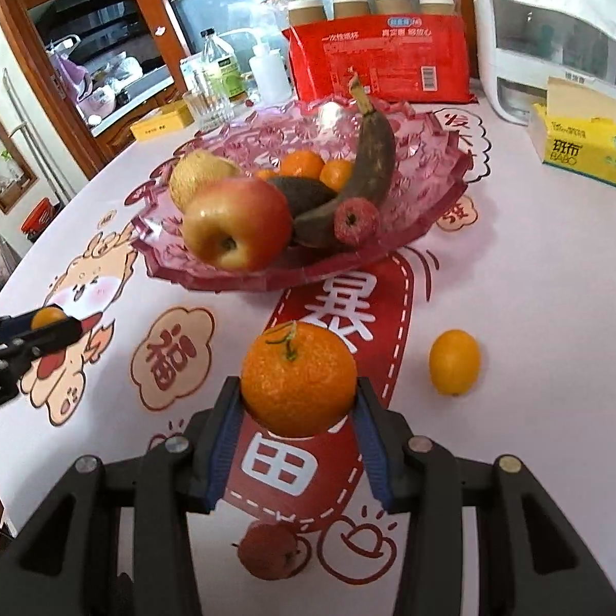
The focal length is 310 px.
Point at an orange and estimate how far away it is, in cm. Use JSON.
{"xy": [300, 374], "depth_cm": 10.4}
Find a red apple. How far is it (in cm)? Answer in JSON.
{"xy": [237, 224], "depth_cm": 16.8}
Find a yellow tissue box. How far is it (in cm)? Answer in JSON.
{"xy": [169, 118], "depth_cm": 57.3}
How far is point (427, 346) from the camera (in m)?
0.186
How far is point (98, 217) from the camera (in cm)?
43.5
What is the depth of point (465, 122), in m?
0.340
